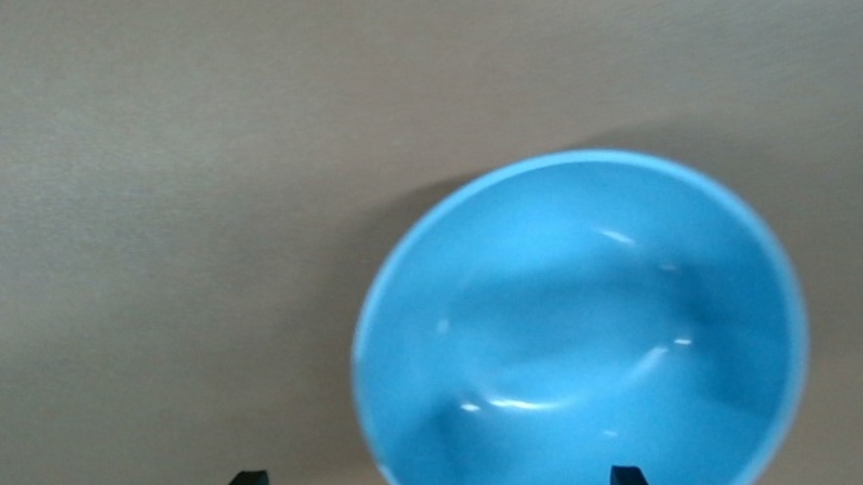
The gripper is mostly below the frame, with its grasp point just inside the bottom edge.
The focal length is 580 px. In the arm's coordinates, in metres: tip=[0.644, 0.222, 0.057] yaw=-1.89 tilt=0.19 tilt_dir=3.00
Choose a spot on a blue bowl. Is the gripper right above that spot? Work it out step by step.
Blue bowl: at (590, 312)
Going straight down, the gripper lands at: (445, 417)
Error right in the image ≈ 0.054 m
Error up in the image ≈ 0.029 m
Image right, in the arm's axes = (cos(yaw), sin(yaw)) = (cos(-1.89), sin(-1.89)) = (-0.314, -0.949)
Image up, in the arm's axes = (-sin(yaw), cos(yaw)) = (0.949, -0.314)
Move = error right × image right + error up × image up = 0.054 × (-0.314, -0.949) + 0.029 × (0.949, -0.314) = (0.011, -0.060) m
Goal = tip + move = (0.644, 0.222) + (0.011, -0.060) = (0.655, 0.162) m
Distance to move = √(0.011² + (-0.060)²) = 0.061 m
Lined up (within 0.02 m)? 0.061 ≥ 0.02, so no
